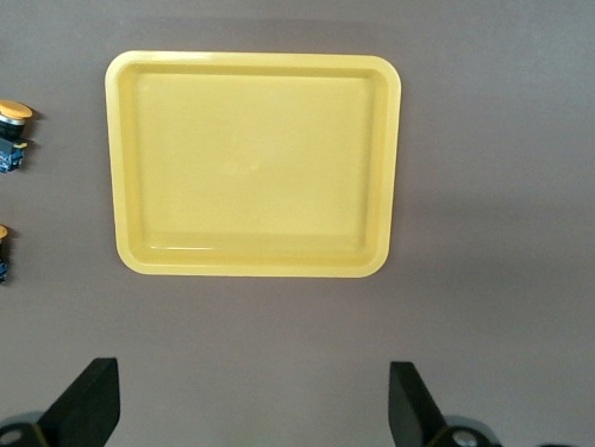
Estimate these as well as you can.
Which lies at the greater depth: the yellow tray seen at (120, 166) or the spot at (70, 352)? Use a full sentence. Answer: Out of the yellow tray seen at (120, 166) and the spot at (70, 352), the one further from the camera is the spot at (70, 352).
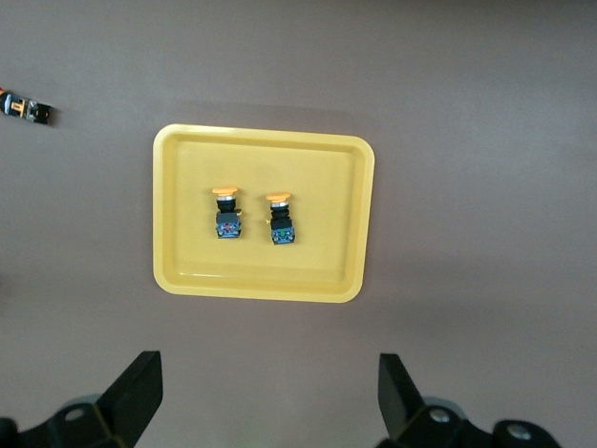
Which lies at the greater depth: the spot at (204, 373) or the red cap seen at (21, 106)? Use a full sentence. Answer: Out of the spot at (204, 373) and the red cap seen at (21, 106), the one further from the camera is the spot at (204, 373).
